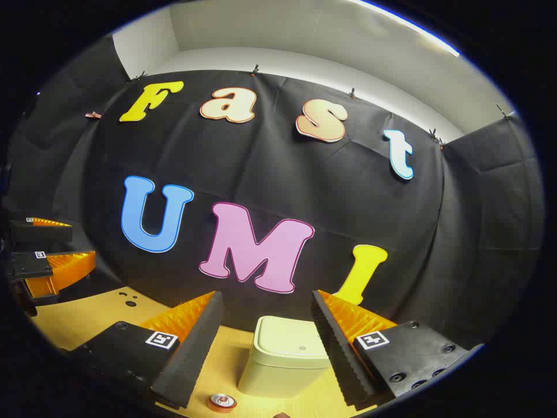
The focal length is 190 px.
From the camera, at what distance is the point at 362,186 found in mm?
636

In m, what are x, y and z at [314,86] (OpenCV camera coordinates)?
(0.183, -0.664, 0.691)

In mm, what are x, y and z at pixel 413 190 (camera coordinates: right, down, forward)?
(595, -101, 657)

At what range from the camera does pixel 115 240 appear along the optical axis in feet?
1.800

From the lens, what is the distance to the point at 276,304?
609mm

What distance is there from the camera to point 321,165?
2.078ft

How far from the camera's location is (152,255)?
1.885ft

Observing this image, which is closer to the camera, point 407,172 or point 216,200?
point 216,200

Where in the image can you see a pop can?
[221,402]

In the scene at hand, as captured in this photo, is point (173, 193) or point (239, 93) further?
point (239, 93)

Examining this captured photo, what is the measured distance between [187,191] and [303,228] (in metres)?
0.422

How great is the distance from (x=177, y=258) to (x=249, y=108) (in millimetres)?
715

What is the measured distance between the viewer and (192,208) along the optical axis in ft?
1.925

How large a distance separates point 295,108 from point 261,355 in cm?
88.6

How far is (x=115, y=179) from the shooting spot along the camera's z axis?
1.753 feet

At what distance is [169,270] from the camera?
0.589 metres

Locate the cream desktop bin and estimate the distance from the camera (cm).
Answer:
(284, 355), 24.5 cm

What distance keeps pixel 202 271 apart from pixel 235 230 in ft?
0.715
